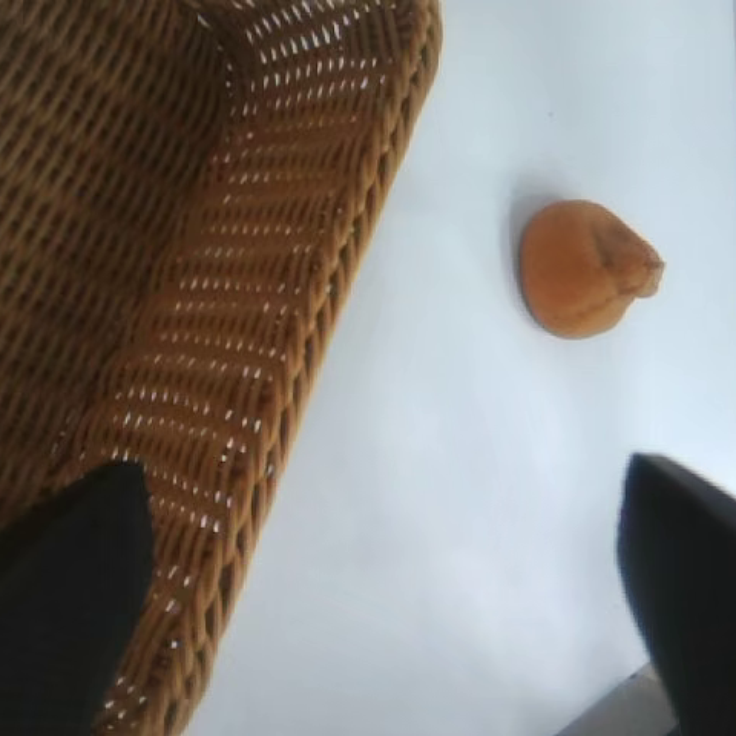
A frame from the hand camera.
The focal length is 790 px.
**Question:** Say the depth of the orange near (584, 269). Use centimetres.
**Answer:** Depth: 44.7 cm.

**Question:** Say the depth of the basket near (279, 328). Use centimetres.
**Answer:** Depth: 24.4 cm.

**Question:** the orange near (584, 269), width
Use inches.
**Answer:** I'd put it at 2.9 in.

